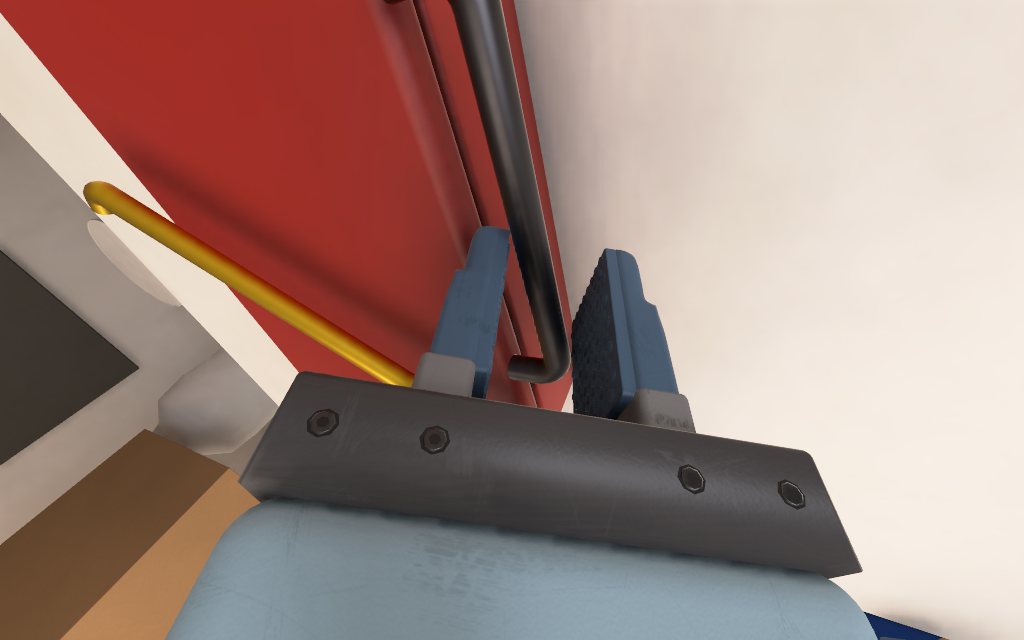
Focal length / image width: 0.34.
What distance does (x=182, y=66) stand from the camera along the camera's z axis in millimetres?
126

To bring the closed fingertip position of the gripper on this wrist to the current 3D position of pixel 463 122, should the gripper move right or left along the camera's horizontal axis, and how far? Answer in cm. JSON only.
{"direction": "left", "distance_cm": 2.6}

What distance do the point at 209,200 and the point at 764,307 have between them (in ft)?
0.843

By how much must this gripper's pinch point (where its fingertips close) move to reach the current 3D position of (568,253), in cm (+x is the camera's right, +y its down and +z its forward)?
(1.9, -2.3, 7.3)

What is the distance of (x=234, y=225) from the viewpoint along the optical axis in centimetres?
17.6

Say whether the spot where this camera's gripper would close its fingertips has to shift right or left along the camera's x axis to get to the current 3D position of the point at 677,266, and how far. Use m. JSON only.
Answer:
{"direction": "right", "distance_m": 0.068}

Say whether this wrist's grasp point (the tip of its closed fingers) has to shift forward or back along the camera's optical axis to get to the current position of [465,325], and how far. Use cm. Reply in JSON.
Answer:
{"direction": "back", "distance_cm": 4.4}

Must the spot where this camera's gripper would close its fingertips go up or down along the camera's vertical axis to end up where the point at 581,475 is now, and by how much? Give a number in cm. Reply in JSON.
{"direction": "down", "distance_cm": 3.8}

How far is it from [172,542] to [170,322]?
1600mm

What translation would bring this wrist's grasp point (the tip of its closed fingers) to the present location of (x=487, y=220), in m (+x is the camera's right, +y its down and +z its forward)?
(-0.020, -0.023, 0.006)

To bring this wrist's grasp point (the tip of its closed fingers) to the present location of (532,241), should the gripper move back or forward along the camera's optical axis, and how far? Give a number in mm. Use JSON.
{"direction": "back", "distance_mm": 25}

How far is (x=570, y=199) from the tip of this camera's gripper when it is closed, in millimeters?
71

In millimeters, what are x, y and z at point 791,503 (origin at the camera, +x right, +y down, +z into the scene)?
(47, 31, 64)

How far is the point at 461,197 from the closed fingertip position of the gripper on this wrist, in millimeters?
39

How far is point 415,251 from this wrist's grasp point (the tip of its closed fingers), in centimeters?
4.8

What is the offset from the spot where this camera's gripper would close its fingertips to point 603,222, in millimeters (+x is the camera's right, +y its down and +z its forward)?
(33, -34, 53)

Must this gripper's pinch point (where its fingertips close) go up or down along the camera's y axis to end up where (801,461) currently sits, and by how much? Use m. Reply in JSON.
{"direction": "down", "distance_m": 0.038}

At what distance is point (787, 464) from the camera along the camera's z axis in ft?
0.226

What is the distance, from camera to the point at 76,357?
1890 millimetres

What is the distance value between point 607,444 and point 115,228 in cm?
58.0
